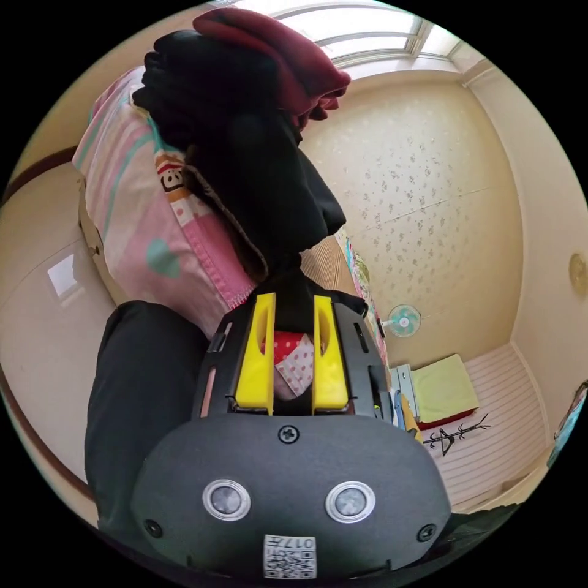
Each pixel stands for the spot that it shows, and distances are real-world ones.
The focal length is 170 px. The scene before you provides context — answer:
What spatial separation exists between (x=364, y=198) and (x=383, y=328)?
1.379 metres

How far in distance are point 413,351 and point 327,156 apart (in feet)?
8.804

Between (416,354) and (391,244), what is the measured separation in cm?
169.3

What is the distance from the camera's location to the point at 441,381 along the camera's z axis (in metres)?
1.756

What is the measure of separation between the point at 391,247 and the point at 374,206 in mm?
447

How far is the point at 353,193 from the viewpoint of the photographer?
1431 millimetres

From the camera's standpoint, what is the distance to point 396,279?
5.657 feet

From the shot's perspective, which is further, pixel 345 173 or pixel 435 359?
pixel 435 359

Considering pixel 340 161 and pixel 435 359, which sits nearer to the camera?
pixel 340 161

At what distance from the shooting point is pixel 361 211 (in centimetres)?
149.1

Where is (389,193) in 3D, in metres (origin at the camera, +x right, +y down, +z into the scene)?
(0.887, -1.024, 1.332)

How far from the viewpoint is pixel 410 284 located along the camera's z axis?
170.1cm

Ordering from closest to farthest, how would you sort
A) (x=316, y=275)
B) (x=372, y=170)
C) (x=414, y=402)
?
(x=316, y=275)
(x=372, y=170)
(x=414, y=402)

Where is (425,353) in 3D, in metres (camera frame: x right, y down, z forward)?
(1.913, 0.783, 2.076)

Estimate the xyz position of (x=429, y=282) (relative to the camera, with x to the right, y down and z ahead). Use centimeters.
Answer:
(151.0, -20.2, 161.3)

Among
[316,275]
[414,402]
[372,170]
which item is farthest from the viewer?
[414,402]

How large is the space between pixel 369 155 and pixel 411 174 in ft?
1.484

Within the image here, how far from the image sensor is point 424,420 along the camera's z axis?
5.024ft

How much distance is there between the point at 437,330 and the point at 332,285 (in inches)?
87.41

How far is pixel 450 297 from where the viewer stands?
5.225 feet

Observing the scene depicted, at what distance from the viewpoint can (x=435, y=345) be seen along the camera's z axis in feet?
6.443

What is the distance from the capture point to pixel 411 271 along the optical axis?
5.346 ft

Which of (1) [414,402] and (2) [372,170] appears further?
(1) [414,402]
